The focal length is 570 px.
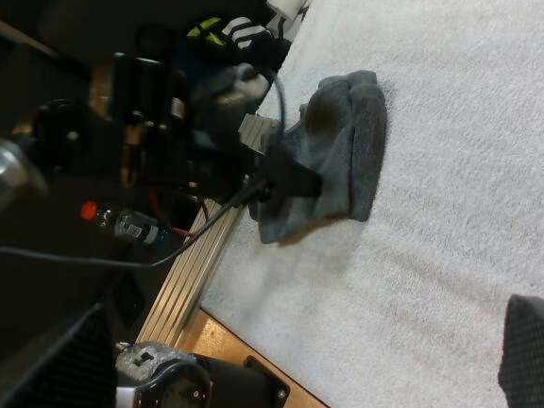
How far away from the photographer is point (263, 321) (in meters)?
0.611

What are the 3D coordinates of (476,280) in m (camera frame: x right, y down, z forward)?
(0.154, 0.058, 0.432)

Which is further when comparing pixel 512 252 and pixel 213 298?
pixel 213 298

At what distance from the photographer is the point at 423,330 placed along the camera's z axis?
0.453 m

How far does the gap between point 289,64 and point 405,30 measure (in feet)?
0.612

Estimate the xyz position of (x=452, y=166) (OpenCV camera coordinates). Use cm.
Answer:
(15.2, -3.1, 48.5)

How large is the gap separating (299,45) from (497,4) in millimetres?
277

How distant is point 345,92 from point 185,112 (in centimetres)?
17.5

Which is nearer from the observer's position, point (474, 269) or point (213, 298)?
point (474, 269)

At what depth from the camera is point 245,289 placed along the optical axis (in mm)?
656

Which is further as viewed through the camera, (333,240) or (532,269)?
(333,240)

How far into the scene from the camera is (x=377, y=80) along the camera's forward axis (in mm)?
595

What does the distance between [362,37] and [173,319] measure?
417 millimetres

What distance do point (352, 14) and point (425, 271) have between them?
335 mm

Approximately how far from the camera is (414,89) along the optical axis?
550 millimetres

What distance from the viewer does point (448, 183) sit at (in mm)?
482

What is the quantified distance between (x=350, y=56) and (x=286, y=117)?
0.355 feet

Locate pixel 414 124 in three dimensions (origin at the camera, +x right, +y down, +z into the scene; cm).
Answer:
(13.2, -7.4, 53.5)

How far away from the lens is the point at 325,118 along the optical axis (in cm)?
60.5

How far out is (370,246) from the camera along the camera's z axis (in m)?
0.528

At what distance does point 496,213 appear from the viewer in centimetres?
43.9
